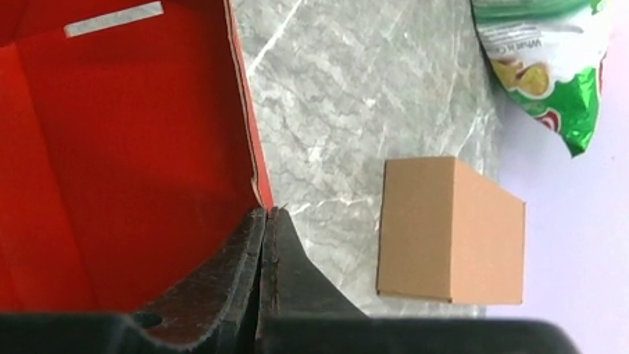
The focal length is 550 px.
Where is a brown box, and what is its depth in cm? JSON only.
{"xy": [451, 229], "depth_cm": 34.4}
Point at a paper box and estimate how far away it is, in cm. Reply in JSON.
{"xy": [63, 170], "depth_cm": 17.8}
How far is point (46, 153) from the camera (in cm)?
17.8
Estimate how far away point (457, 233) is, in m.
0.349
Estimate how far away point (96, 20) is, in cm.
16.0
